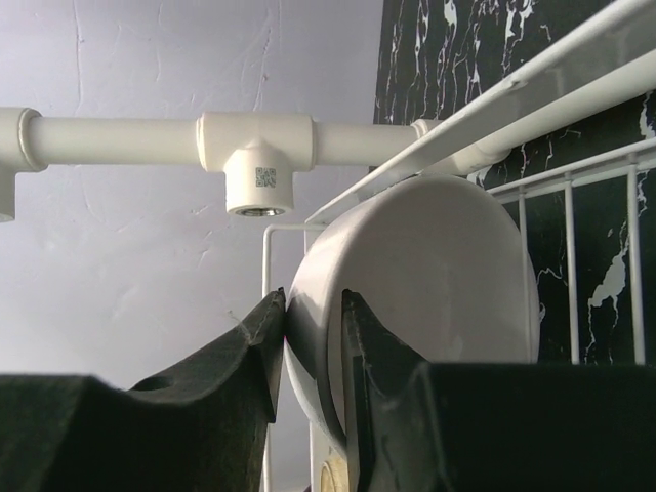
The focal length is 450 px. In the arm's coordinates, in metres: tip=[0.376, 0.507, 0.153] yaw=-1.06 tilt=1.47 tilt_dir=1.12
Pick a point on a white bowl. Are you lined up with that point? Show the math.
White bowl: at (420, 248)
Spot straight below the gripper: (641, 298)
Error right in the picture: about -0.017 m
Error up in the picture: about 0.021 m
Picture right, in the arm's axes = (cos(yaw), sin(yaw)) = (cos(-1.06), sin(-1.06)) = (0.489, -0.872)
Picture up, in the arm's axes = (-sin(yaw), cos(yaw)) = (0.872, 0.489)
Move = error right * picture right + error up * picture up = -0.017 * (0.489, -0.872) + 0.021 * (0.872, 0.489) = (0.010, 0.025) m
Goal = tip + move = (0.376, 0.507) + (0.010, 0.025) = (0.386, 0.532) m
Distance to move = sqrt(0.010^2 + 0.025^2) = 0.027 m
Lined up (within 0.02 m)? 0.027 >= 0.02, so no
